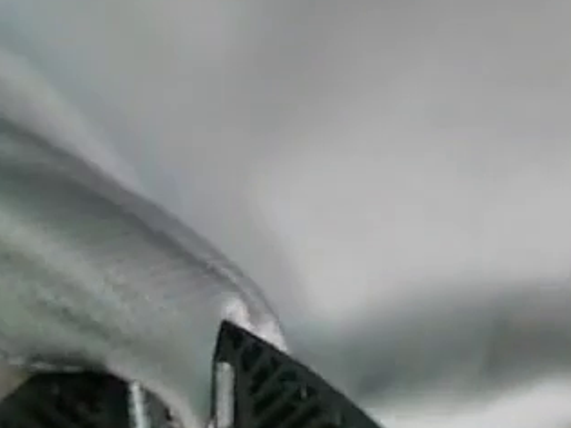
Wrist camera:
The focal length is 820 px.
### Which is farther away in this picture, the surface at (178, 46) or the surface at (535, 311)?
the surface at (535, 311)

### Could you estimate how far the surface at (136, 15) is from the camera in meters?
0.130 m

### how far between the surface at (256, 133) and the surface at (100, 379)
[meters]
0.049 m

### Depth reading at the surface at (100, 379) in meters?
0.114 m

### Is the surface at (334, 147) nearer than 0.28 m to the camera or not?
yes

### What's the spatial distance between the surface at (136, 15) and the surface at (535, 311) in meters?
0.087 m

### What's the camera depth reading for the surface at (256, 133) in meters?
0.138 m

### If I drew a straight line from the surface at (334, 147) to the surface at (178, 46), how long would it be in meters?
0.031 m

